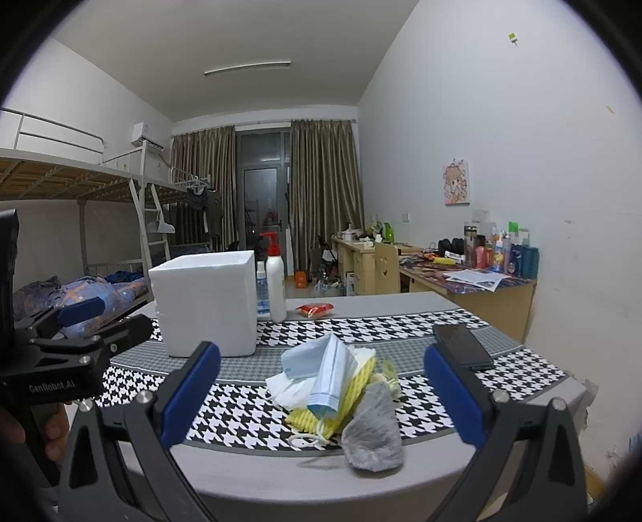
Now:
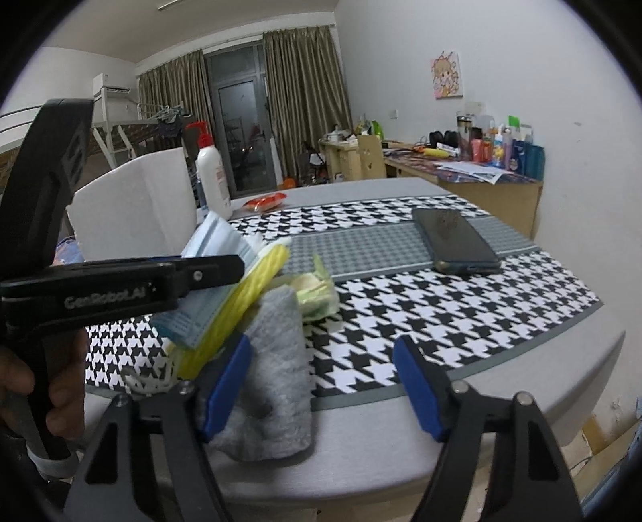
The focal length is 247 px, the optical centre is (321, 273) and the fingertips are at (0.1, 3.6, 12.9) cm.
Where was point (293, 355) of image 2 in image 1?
[393, 416]
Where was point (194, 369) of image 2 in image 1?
[333, 430]
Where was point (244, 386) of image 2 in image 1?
[372, 433]
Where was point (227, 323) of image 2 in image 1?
[350, 402]
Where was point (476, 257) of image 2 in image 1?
[477, 359]
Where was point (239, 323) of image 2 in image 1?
[355, 401]
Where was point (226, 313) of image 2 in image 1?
[349, 396]
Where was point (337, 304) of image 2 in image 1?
[400, 392]
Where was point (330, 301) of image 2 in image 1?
[397, 391]
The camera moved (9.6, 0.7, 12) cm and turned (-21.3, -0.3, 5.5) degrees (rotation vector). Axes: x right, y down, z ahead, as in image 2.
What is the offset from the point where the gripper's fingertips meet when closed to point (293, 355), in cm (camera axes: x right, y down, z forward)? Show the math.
Match in image 1: (393, 416)
Lens distortion: too large to triangulate
Depth ≈ 12.3 cm
Right of the camera = (x - centre x) * depth / focal length = (293 - 321) * 12.3 / 247 = -1.4 cm
Down from the camera = (y - centre y) * depth / focal length = (355 - 273) * 12.3 / 247 = 4.1 cm
Offset = (right, down, depth) - fingertips = (-1.4, 4.1, 12.3) - (0.1, 3.6, 12.9) = (-1.5, 0.5, -0.6) cm
Is that point where the fingertips would close? yes
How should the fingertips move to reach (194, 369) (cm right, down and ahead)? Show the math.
Match in image 1: (333, 430)
Lens distortion: too large to triangulate
Depth ≈ 12.6 cm
Right of the camera ≈ -7.6 cm
Down from the camera ≈ 5.7 cm
Offset = (right, down, depth) - fingertips = (-7.6, 5.7, 12.6) - (0.1, 3.6, 12.9) = (-7.7, 2.1, -0.3) cm
Is that point where the fingertips would close? no
